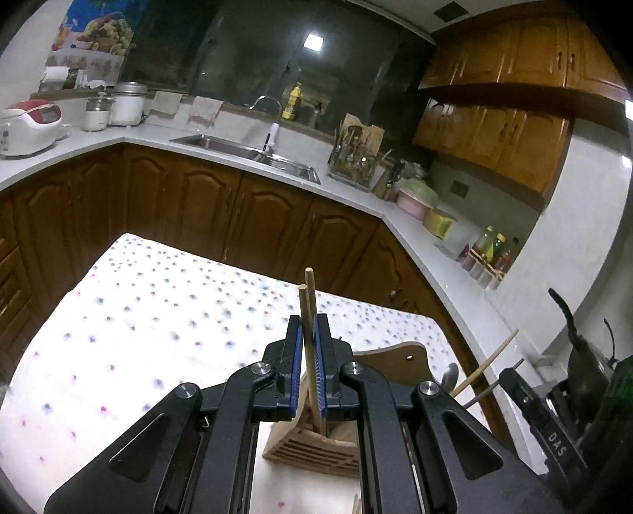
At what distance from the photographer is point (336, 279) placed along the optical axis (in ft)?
4.499

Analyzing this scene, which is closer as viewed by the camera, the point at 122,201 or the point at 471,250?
the point at 471,250

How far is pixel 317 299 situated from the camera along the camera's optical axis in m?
0.488

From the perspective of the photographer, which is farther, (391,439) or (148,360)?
(148,360)

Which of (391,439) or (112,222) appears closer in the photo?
(391,439)

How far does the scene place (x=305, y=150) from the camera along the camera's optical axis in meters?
1.485

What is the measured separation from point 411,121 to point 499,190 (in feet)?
2.958

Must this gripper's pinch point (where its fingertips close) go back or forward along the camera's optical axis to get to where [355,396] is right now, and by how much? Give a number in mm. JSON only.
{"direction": "back", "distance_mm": 64}

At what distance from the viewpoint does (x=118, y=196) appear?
102.6cm

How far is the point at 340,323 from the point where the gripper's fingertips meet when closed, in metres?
0.335

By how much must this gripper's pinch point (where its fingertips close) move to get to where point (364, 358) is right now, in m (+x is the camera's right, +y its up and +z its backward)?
(0.050, -0.046, -0.056)

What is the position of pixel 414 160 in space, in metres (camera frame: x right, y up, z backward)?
(0.860, 0.782, -1.669)

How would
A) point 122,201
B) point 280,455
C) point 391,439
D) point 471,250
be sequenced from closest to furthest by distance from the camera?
point 391,439 < point 280,455 < point 471,250 < point 122,201

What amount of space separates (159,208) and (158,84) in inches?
45.90

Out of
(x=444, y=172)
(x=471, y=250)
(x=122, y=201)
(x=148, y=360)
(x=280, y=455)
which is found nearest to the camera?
(x=280, y=455)

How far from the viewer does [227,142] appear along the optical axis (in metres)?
1.351

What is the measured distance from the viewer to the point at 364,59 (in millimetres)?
1307

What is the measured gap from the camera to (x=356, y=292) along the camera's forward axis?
1236 mm

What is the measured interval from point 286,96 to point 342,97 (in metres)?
0.396

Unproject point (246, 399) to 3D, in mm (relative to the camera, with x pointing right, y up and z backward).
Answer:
(-17, -41, -61)

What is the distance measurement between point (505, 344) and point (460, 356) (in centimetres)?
44.2

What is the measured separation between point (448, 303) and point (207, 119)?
1.650m

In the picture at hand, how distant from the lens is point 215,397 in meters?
0.065

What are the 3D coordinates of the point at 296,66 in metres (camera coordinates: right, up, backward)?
(-0.062, 1.371, -1.328)

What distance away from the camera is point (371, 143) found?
134.6cm

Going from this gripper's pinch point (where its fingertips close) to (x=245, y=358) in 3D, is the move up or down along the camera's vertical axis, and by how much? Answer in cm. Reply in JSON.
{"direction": "down", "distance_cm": 10.2}

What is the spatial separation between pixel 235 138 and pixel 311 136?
497 millimetres
